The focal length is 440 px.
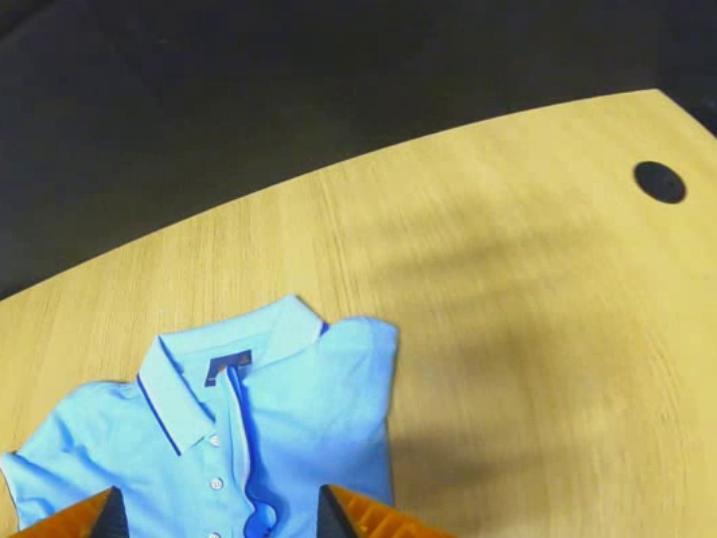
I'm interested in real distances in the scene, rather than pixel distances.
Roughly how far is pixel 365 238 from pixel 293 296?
8.1 cm

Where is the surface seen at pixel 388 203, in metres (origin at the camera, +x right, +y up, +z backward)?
(0.027, 0.063, -0.368)

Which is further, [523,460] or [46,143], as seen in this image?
[46,143]

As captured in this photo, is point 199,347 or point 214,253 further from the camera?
point 214,253

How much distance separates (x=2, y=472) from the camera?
28.2 centimetres

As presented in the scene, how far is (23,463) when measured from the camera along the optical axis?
283 mm

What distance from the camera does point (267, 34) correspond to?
25.9cm

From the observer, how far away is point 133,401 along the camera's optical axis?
30.4 cm

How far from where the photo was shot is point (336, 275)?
13.31 inches

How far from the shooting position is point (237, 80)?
29.0 centimetres

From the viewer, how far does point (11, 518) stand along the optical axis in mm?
246

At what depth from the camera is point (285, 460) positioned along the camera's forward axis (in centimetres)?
24.2

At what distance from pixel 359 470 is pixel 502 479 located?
0.087 m

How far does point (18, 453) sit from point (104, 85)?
1.350ft

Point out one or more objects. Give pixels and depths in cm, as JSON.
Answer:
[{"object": "wooden table", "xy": [557, 354], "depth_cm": 25.1}, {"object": "light-blue polo shirt", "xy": [234, 515], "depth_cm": 22.6}]

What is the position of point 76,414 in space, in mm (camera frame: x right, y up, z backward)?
(-249, -152, -307)

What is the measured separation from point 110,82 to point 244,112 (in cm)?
10.9

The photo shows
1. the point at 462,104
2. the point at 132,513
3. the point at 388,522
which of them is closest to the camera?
the point at 388,522
